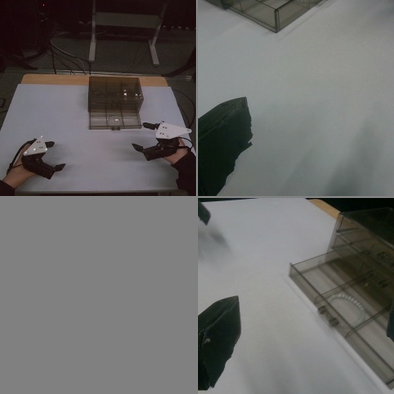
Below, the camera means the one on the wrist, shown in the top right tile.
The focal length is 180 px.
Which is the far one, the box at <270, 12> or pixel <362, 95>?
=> the box at <270, 12>
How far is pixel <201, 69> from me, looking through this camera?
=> 199 mm
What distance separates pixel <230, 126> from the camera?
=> 75 mm
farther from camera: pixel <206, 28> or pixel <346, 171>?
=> pixel <206, 28>
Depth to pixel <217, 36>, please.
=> 233 mm
